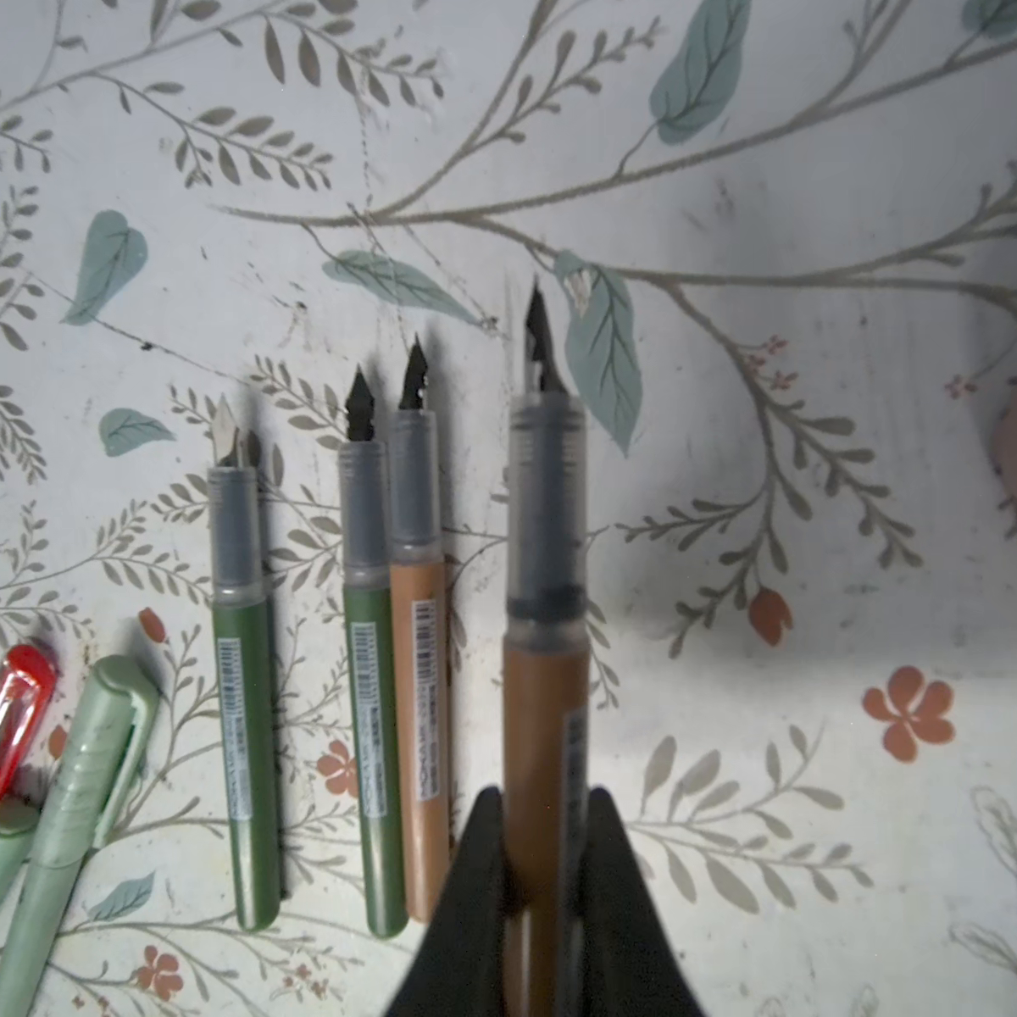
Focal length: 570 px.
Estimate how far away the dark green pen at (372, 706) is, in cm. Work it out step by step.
Real size ≈ 12.2 cm
Opposite edges: (356, 373), (384, 937)
Size in the image = √((384 - 356)² + (937 - 373)²) = 565 px
Depth = focal length · real size / size in the image = 570 · 12.2 / 565 = 12.3 cm
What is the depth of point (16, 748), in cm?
16.1
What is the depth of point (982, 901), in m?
0.111
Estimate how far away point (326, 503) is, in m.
0.137
